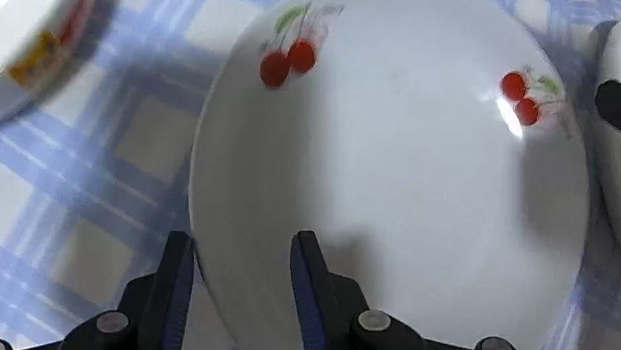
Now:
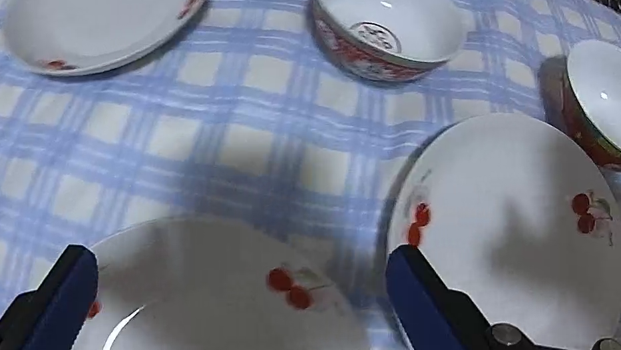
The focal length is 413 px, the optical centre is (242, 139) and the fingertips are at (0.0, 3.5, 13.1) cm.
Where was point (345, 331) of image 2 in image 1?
[567, 157]
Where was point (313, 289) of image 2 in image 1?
[545, 104]
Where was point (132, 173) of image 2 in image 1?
out of view
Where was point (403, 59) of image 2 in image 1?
out of view
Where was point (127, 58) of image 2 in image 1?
out of view
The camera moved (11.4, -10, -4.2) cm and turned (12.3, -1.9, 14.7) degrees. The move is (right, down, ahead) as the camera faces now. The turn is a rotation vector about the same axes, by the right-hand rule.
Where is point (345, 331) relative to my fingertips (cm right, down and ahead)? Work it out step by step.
Same point in image 1: (567, 157)
Lens distortion: too large to triangulate
Depth ≈ 19.0 cm
Right of the camera ≈ 5.3 cm
Down from the camera ≈ 9.8 cm
Offset = (right, down, depth) - fingertips = (5.3, 9.8, 19.0) - (0.0, 3.5, 13.1) = (5.3, 6.3, 5.9) cm
Between the fingers? no
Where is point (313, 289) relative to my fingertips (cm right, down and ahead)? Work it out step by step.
Same point in image 1: (545, 104)
Lens distortion: too large to triangulate
Depth ≈ 20.1 cm
Right of the camera ≈ 3.6 cm
Down from the camera ≈ 7.8 cm
Offset = (right, down, depth) - fingertips = (3.6, 7.8, 20.1) - (0.0, 3.5, 13.1) = (3.6, 4.3, 7.0) cm
Between the fingers? no
